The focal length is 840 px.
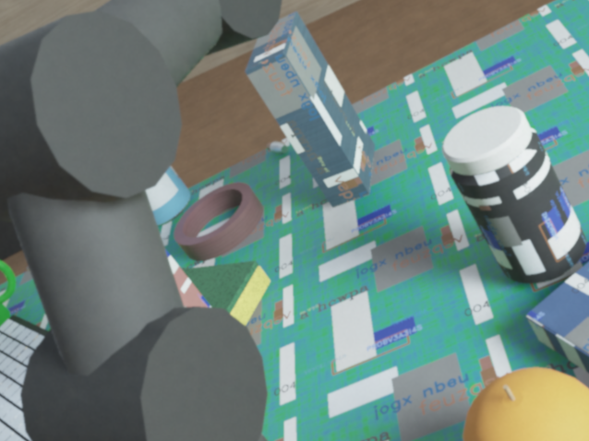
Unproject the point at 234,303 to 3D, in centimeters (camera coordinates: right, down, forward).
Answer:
(-5.3, 7.3, 74.3)

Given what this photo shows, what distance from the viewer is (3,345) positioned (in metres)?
0.94

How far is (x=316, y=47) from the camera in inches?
32.20

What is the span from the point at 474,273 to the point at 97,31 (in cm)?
39.0

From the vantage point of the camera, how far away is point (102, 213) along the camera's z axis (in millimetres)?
363

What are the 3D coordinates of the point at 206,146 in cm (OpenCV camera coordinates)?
(-31.1, -26.2, 295.4)

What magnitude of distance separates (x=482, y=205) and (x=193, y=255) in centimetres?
39.5

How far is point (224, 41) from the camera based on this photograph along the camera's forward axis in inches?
22.07

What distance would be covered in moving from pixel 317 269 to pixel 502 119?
25.7cm

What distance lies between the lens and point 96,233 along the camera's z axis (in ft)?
1.19

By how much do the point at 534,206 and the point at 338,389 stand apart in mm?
196

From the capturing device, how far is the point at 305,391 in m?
0.65

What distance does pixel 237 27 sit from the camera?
1.788 ft

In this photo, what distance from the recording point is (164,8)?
1.519 feet

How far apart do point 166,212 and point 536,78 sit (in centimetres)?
43.9

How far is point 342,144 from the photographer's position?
2.596ft

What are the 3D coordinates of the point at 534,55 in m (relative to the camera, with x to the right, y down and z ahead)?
(0.241, -0.166, 0.856)

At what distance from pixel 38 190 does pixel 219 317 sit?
101mm
